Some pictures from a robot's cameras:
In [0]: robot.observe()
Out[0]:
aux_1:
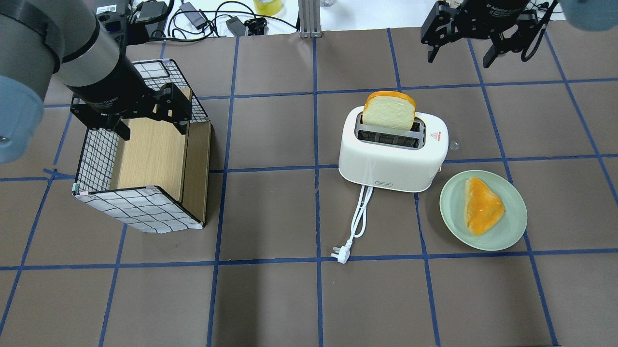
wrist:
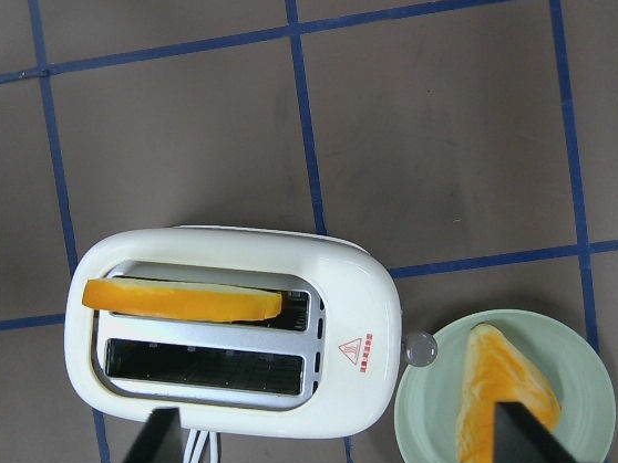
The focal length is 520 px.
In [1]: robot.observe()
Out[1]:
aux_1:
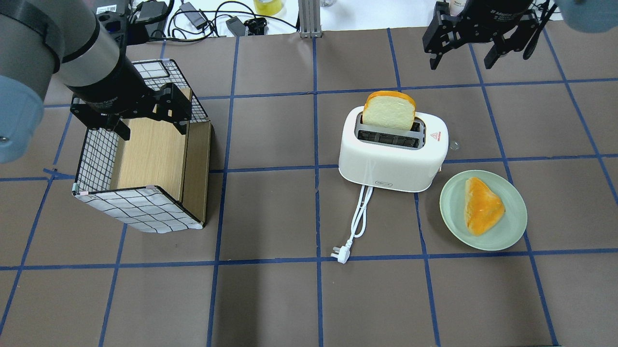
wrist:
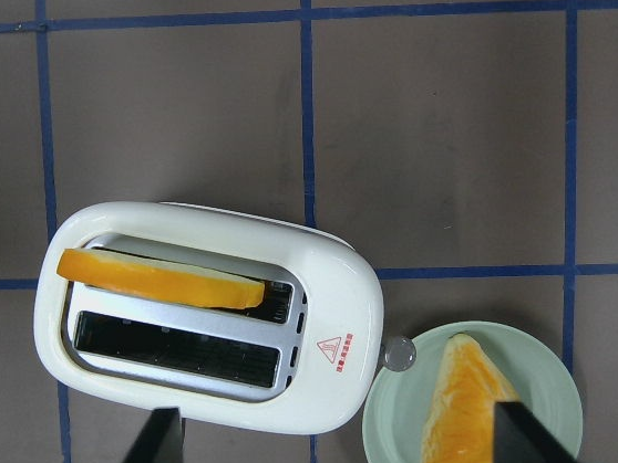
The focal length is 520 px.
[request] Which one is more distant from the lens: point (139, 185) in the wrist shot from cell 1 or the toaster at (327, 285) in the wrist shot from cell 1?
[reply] point (139, 185) in the wrist shot from cell 1
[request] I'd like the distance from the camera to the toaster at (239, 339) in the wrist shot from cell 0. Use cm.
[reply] 33.4
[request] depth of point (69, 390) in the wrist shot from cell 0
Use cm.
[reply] 51.0
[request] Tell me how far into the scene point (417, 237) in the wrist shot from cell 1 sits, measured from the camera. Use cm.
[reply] 48.1
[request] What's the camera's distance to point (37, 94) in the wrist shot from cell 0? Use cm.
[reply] 48.8
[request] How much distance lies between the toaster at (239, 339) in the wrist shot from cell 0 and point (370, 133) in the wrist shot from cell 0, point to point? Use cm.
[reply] 24.3
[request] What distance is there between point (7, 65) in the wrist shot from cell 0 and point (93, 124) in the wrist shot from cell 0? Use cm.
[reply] 10.2
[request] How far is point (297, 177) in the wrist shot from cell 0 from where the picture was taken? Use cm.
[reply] 48.7
